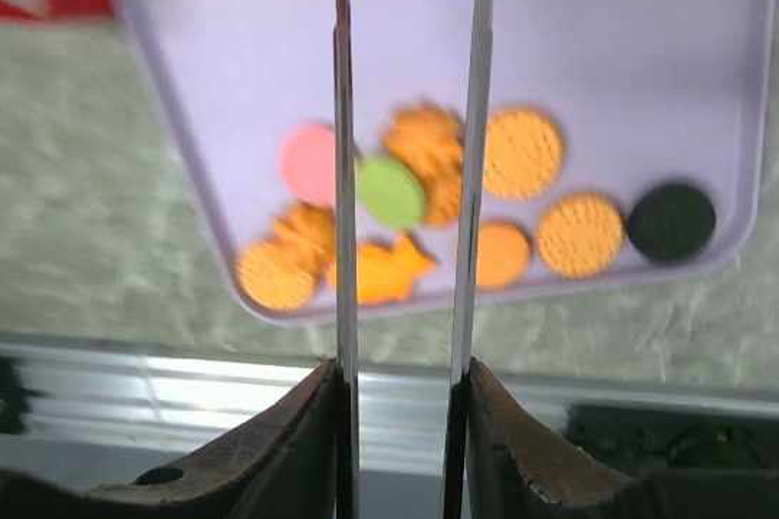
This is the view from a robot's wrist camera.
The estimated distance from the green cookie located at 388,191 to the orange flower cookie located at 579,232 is 11 centimetres.
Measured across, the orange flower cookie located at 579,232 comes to 5 centimetres.
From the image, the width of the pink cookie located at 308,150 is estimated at 3 centimetres.
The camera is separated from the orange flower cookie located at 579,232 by 31 centimetres.
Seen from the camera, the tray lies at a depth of 28 centimetres.
